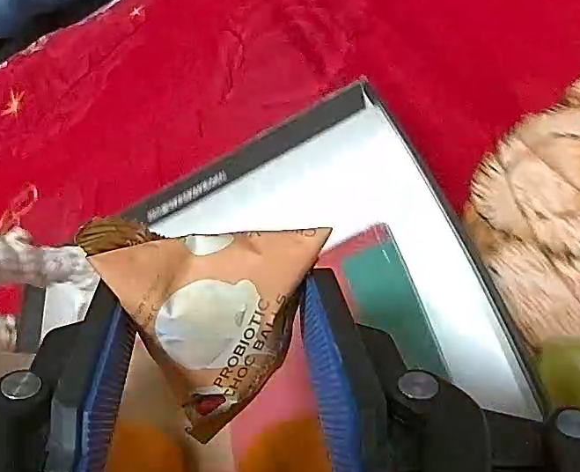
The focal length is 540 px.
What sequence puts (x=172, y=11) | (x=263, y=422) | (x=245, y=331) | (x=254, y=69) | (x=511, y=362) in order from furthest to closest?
(x=172, y=11), (x=254, y=69), (x=263, y=422), (x=511, y=362), (x=245, y=331)

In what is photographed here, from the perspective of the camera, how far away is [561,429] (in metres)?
0.07

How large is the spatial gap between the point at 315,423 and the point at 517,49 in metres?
0.19

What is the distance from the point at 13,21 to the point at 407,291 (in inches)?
24.03

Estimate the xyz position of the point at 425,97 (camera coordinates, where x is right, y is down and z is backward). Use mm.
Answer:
(68, -66, -255)

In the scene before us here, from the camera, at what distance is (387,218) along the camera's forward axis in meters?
0.23

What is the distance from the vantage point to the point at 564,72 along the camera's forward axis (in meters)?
0.21

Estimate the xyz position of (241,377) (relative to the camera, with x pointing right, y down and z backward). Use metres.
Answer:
(-0.010, 0.031, -0.116)

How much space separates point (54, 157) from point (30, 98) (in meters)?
0.11

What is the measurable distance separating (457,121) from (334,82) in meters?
0.09

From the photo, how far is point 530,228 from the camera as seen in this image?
7.92 inches

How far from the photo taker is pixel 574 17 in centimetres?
22.8

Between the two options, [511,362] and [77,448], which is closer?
[77,448]

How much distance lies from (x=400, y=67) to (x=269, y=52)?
0.338 feet

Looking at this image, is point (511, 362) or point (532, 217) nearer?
point (511, 362)

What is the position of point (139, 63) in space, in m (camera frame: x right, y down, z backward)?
(-0.120, -0.137, -0.408)

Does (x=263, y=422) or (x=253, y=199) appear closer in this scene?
(x=263, y=422)

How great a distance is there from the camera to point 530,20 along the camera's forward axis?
240 mm

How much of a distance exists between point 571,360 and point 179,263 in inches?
5.45

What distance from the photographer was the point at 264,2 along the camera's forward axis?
368 mm

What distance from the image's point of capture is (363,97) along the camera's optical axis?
0.797 ft

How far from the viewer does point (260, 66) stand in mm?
343

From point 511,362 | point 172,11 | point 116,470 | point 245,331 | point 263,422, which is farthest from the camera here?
point 172,11
